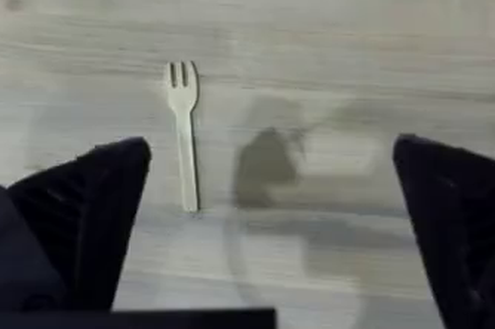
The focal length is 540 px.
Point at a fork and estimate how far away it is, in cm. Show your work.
Pixel: (180, 71)
Endpoints: (181, 62), (181, 191)
Apparent size = 191 − 62 = 129 px
True size ≈ 9.6 cm
Depth = focal length × true size ÷ apparent size = 540 × 9.6 ÷ 129 = 40.2 cm
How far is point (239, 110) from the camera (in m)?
0.405
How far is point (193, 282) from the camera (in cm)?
40.3
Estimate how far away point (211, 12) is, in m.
0.410
